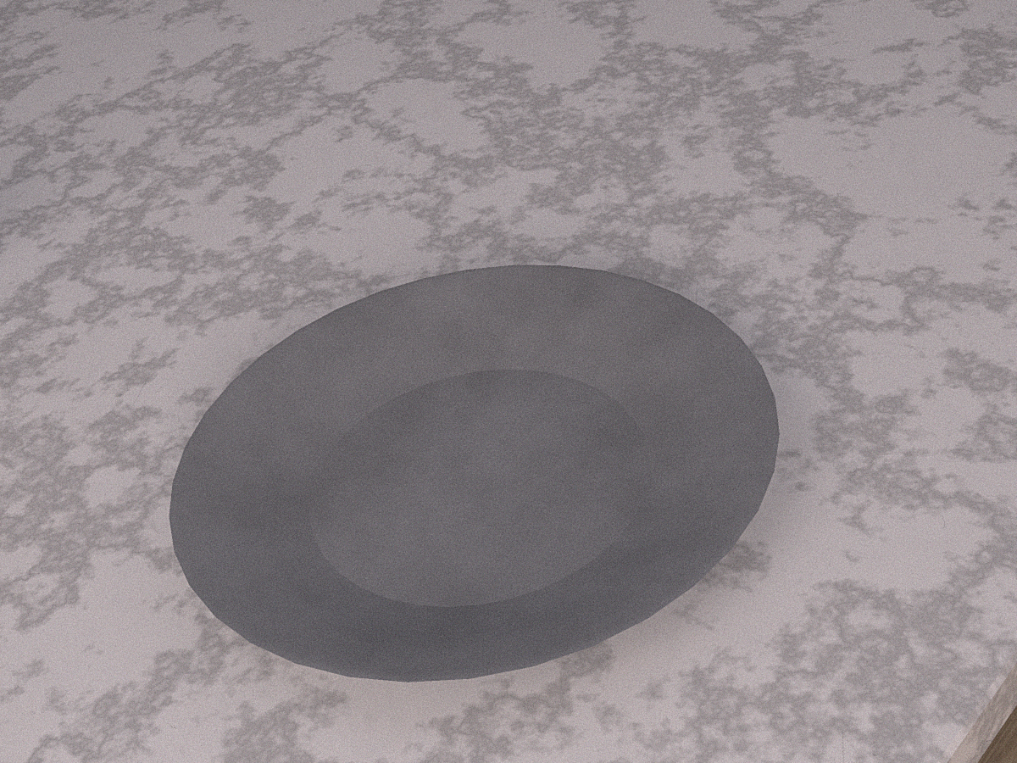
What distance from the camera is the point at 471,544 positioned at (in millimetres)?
566

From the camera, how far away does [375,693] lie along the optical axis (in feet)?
1.709

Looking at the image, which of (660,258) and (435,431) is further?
(660,258)

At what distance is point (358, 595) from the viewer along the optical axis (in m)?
0.553

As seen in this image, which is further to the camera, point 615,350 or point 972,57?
point 972,57

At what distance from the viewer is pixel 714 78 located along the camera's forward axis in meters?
0.840

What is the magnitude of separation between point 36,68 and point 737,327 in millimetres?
592

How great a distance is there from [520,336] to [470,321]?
0.083 feet

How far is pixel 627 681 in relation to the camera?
0.507 m

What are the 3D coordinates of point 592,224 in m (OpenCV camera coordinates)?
(0.043, -0.080, 0.739)

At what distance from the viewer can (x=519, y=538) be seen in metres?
0.565

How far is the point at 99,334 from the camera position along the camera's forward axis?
733 millimetres

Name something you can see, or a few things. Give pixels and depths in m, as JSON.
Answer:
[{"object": "plate", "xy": [474, 473], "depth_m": 0.599}]

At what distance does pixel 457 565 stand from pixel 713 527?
10.0cm

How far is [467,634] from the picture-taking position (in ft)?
1.709

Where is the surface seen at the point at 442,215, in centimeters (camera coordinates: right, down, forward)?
(-3.5, -8.8, 76.9)

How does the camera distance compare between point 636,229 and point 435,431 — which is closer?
point 435,431

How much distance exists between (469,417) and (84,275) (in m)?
0.271
